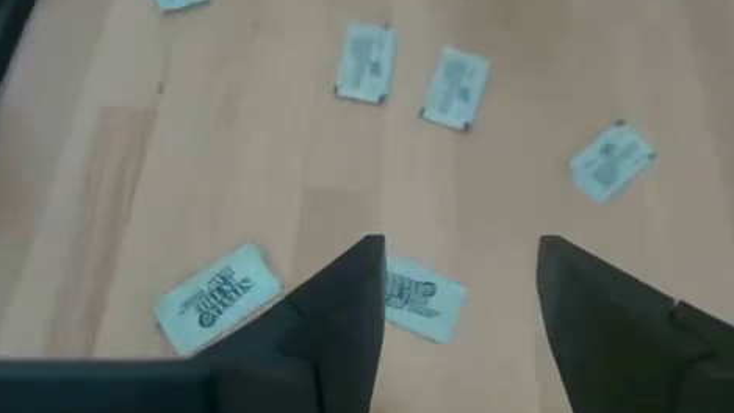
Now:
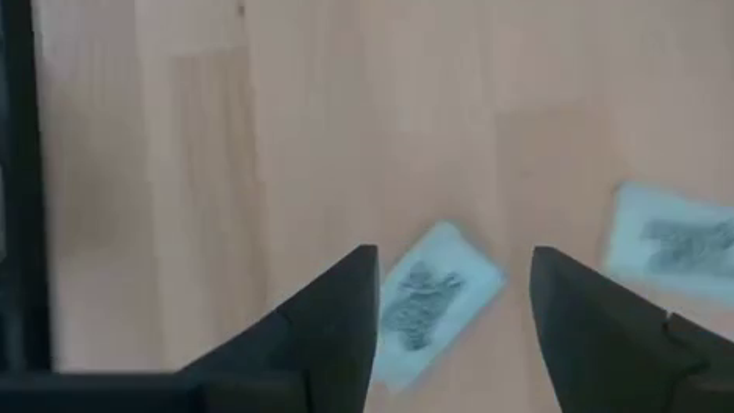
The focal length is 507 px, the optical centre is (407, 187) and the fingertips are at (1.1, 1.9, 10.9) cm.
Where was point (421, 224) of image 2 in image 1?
[235, 244]
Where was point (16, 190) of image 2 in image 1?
out of view
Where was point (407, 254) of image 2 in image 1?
[220, 260]
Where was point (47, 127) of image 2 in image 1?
out of view
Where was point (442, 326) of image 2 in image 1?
[229, 314]
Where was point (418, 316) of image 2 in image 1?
[217, 304]
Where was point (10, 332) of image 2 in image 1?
out of view
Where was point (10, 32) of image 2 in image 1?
out of view
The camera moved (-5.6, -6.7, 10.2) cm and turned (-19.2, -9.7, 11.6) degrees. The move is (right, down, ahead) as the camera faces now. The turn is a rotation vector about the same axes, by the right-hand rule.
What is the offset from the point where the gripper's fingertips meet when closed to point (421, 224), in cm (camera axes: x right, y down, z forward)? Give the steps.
Same point in image 1: (235, 244)
Lens distortion: small
With the camera's turn undone = (235, 244) rotated by (19.2, 9.7, -11.6) degrees = (323, 98)
Disparity in y = 98 - 224 = -126 px
Pixels from centre = 98 - 187 = -89 px
Depth = (focal length · move down - pixels from centre · move ahead) / disparity = (507 · (-6.7) - (-89) · 10.2) / (-126) = (-3396.9 - (-907.8)) / (-126) = -2489.1 / (-126) = 19.8 cm
Right of the camera = (x - centre x) · depth / focal length = (421 - 407) · 19.8 / 507 = 0.5 cm
Down from the camera = (y - centre y) · depth / focal length = (224 - 187) · 19.8 / 507 = 1.4 cm
Offset = (right, down, depth) - fingertips = (0.5, 1.4, 19.8) - (1.1, 1.9, 10.9) = (-0.6, -0.5, 8.9) cm
Is that point where the fingertips would close? no
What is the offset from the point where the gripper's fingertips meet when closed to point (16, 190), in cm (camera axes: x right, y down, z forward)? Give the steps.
Same point in image 1: out of view, so can't triangulate
Depth ≈ 20.4 cm
Right of the camera ≈ -16.0 cm
Down from the camera ≈ 0.1 cm
Offset = (right, down, depth) - fingertips = (-16.0, 0.1, 20.4) - (1.1, 1.9, 10.9) = (-17.1, -1.8, 9.5) cm
Is that point where the fingertips would close? no
